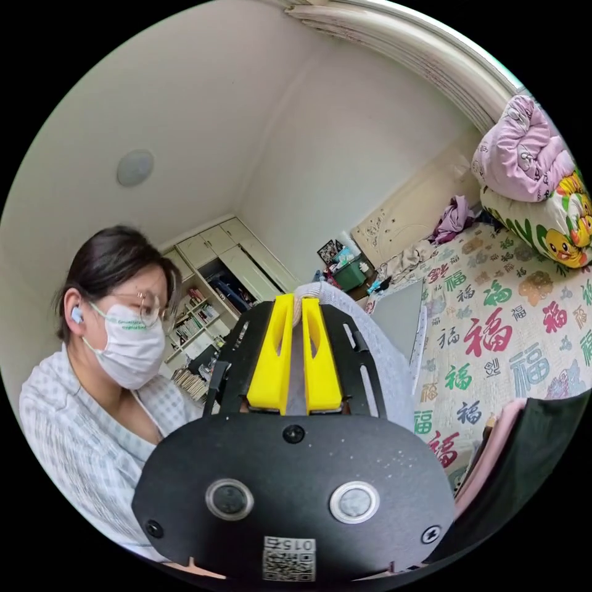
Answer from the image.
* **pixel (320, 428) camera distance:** 5 cm
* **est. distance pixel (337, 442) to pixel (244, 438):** 3 cm
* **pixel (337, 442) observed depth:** 4 cm
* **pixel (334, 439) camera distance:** 4 cm
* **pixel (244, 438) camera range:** 4 cm
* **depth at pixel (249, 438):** 4 cm
